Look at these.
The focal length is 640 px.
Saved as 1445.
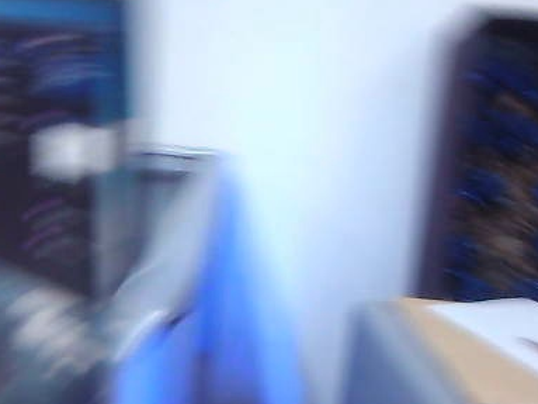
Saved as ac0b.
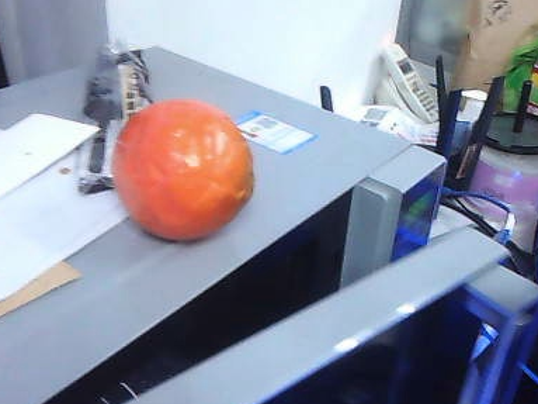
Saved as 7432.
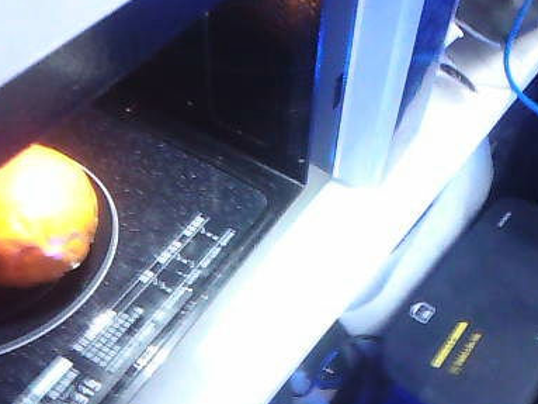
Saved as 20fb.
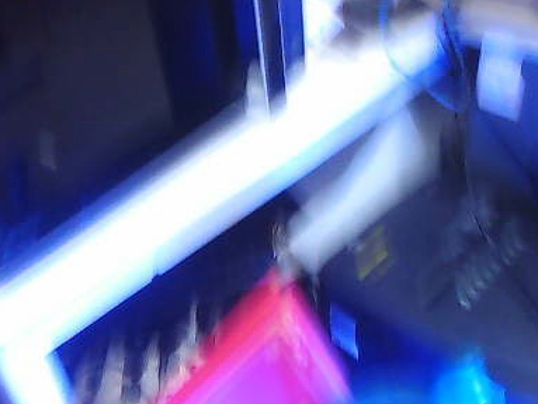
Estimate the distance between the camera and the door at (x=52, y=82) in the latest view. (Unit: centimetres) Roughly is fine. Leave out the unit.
60
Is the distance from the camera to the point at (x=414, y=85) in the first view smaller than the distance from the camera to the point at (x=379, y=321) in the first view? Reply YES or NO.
NO
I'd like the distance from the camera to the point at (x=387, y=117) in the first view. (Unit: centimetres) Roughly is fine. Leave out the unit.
92
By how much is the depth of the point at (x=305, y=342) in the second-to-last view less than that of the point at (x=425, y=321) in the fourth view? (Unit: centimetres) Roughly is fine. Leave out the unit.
41
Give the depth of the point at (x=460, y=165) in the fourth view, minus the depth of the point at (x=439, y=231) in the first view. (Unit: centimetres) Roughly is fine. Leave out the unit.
24
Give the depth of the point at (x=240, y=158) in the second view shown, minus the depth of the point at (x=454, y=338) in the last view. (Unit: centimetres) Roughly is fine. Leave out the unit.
-45
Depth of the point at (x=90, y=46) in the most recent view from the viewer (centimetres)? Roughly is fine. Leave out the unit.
62
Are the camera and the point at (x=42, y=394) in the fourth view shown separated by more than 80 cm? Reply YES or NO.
NO
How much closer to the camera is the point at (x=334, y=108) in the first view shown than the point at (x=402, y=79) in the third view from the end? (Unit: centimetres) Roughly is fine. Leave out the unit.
19
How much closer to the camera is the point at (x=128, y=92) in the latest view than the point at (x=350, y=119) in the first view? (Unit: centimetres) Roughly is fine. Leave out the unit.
24
